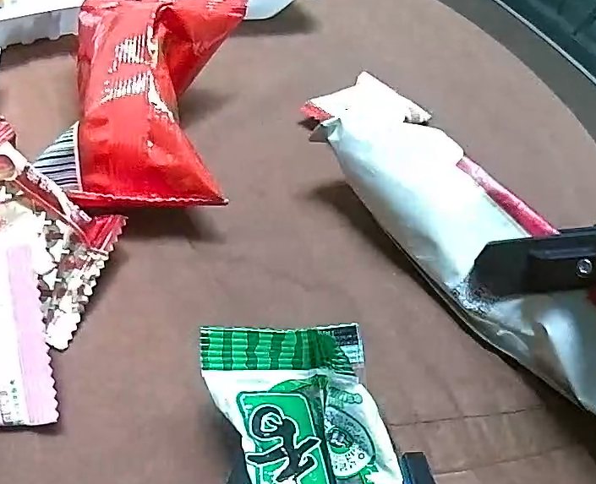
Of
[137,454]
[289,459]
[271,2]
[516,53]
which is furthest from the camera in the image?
[516,53]

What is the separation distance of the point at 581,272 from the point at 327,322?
8.6cm

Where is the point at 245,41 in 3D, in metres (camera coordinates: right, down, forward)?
(-0.032, -0.121, 0.295)

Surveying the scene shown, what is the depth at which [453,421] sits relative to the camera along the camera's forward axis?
16.2 cm

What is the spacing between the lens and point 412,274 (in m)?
0.201

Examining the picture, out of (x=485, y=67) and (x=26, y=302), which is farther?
(x=485, y=67)

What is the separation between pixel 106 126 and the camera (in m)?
0.166

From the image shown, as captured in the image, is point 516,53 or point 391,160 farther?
point 516,53

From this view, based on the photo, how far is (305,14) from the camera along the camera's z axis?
341 millimetres

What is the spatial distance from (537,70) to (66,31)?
84.94 inches

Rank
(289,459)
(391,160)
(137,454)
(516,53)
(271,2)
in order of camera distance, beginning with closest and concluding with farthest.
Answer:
(289,459) → (137,454) → (391,160) → (271,2) → (516,53)

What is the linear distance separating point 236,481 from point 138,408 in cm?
5.5

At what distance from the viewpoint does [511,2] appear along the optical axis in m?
2.526

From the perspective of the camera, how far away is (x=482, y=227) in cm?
17.9

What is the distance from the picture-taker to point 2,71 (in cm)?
23.4

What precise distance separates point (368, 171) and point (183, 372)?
97mm

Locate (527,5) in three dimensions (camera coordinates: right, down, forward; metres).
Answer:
(1.215, -1.362, 2.473)

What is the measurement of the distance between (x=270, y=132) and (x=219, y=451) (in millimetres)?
149

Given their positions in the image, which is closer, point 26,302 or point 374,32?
point 26,302

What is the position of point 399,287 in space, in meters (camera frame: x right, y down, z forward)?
(0.038, 0.017, 0.195)

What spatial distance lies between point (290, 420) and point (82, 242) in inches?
3.65

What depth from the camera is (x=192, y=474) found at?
0.133 metres

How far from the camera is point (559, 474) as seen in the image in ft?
0.515
